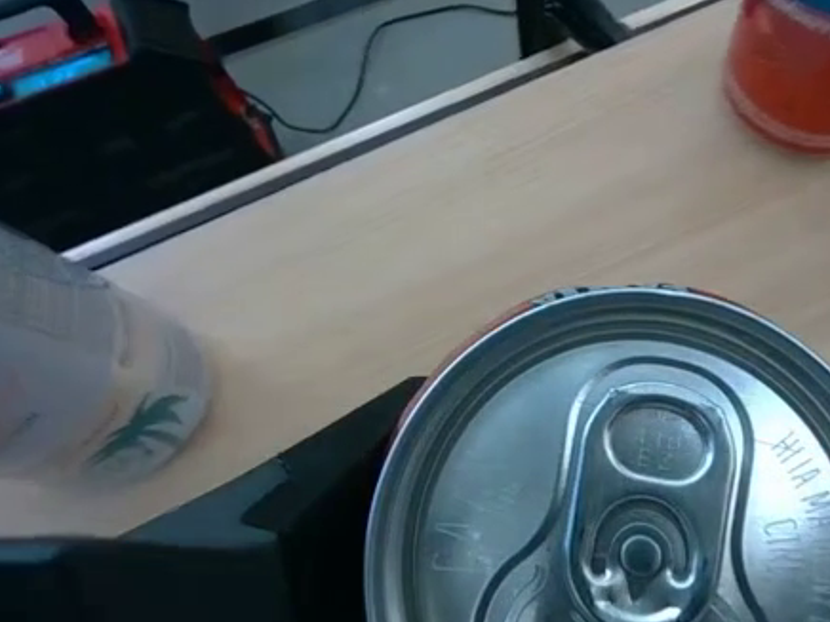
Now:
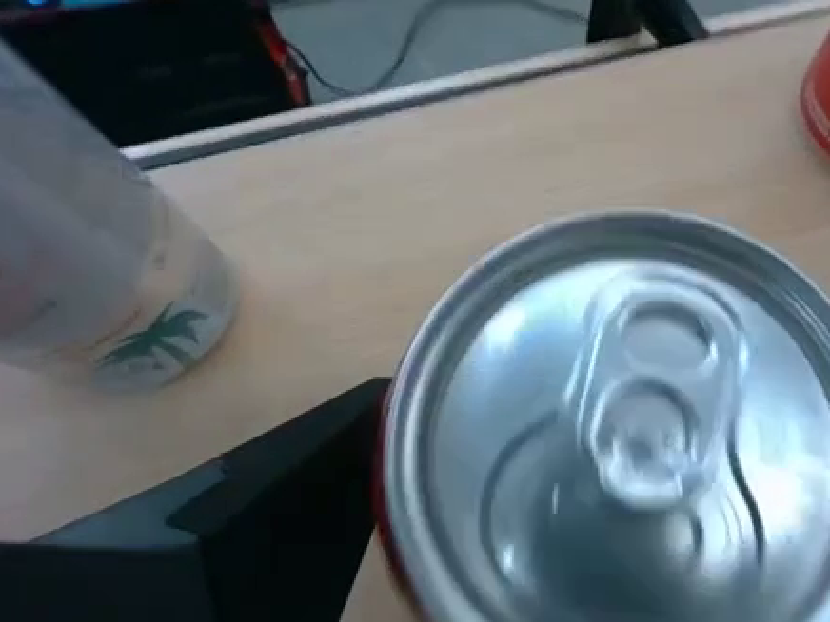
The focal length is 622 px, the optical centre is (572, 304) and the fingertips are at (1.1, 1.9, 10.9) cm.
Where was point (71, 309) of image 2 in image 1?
[54, 417]
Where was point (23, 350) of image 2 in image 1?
[16, 464]
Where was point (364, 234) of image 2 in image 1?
[330, 291]
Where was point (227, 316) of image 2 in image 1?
[206, 393]
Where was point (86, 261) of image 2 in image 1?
[55, 375]
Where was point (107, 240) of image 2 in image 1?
[71, 350]
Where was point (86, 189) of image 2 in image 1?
[40, 307]
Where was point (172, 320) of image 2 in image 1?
[152, 409]
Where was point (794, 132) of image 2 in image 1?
[723, 115]
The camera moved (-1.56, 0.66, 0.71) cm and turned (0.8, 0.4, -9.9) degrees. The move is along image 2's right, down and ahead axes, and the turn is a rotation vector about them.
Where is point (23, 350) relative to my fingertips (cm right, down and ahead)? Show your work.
Same point in image 1: (16, 464)
Lens distortion: small
Without the rotation = (16, 464) rotated by (-0.8, -0.4, 9.9) degrees = (-14, 375)
Parallax in x = -14 - 23 = -37 px
Pixels from centre = -14 - 572 = -586 px
Depth = (focal length * move right - pixels from centre * move ahead) / parallax = (622 * (-1.56) - (-586) * 0.71) / (-37) = (-970.32 - (-416.06)) / (-37) = -554.26 / (-37) = 15.0 cm
Right of the camera ≈ -13.5 cm
Down from the camera ≈ 1.1 cm
Offset = (right, down, depth) - fingertips = (-13.5, 1.1, 15.0) - (1.1, 1.9, 10.9) = (-14.6, -0.8, 4.1) cm
Between the fingers? no
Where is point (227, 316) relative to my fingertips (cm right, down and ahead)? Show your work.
Same point in image 1: (206, 393)
Lens distortion: small
Without the rotation = (206, 393) rotated by (-0.8, -0.4, 9.9) degrees = (189, 337)
Parallax in x = 189 - 227 = -38 px
Pixels from centre = 189 - 572 = -383 px
Depth = (focal length * move right - pixels from centre * move ahead) / parallax = (622 * (-1.56) - (-383) * 0.71) / (-38) = (-970.32 - (-271.93)) / (-38) = -698.39 / (-38) = 18.4 cm
Right of the camera = (x - centre x) * depth / focal length = (227 - 572) * 18.4 / 622 = -10.2 cm
Down from the camera = (y - centre y) * depth / focal length = (316 - 304) * 18.4 / 622 = 0.4 cm
Offset = (right, down, depth) - fingertips = (-10.2, 0.4, 18.4) - (1.1, 1.9, 10.9) = (-11.3, -1.5, 7.5) cm
Between the fingers? no
